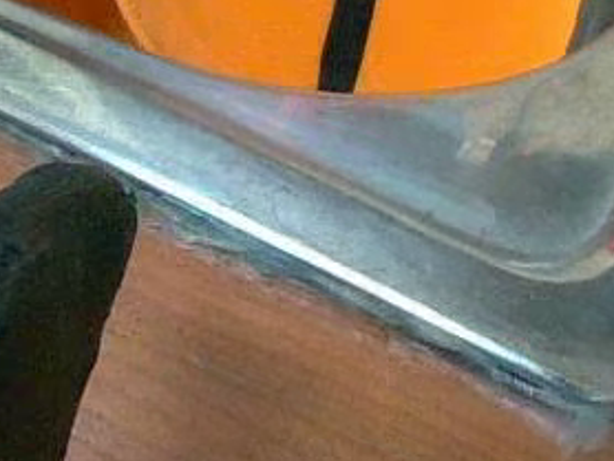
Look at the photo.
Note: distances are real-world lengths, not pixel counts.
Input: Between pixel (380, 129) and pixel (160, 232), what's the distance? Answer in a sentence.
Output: I'd say 4.8 cm.
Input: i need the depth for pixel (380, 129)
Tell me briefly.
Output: Around 17.6 cm.
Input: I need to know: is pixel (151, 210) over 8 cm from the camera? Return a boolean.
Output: true
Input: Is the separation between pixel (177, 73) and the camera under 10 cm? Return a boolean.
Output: false
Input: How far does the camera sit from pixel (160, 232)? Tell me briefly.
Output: Looks like 16.1 cm.
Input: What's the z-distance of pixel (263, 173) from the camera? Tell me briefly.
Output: 16.6 cm.
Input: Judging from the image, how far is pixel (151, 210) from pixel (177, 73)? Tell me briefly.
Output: approx 3.5 cm
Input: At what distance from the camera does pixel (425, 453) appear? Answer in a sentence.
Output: The depth is 14.0 cm.
